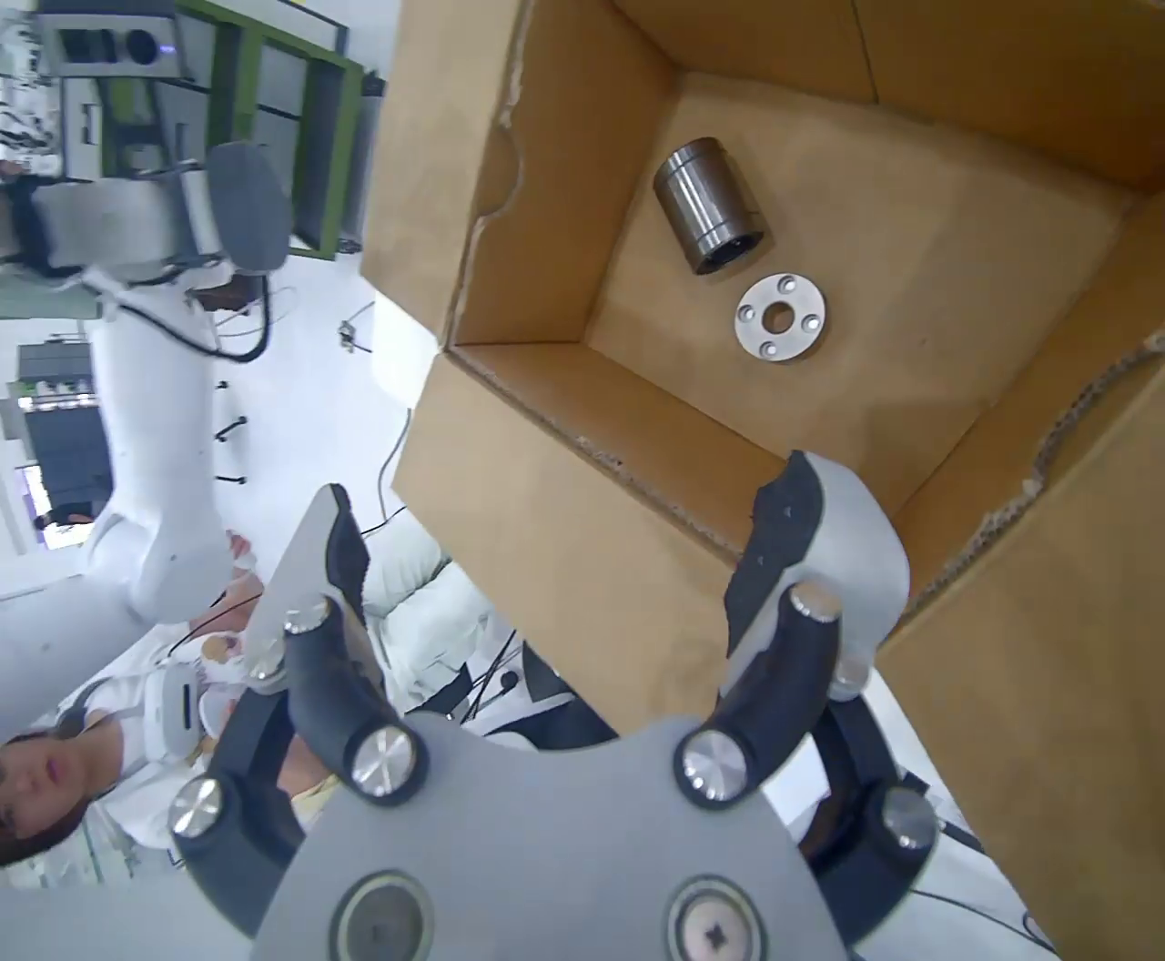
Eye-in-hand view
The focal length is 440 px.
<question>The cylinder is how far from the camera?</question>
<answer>0.272 metres</answer>
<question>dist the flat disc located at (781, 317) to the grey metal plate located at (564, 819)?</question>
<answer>0.323 metres</answer>
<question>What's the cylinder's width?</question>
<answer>0.051 metres</answer>
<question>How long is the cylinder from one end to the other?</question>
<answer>0.083 metres</answer>
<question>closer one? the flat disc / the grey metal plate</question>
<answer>The grey metal plate</answer>
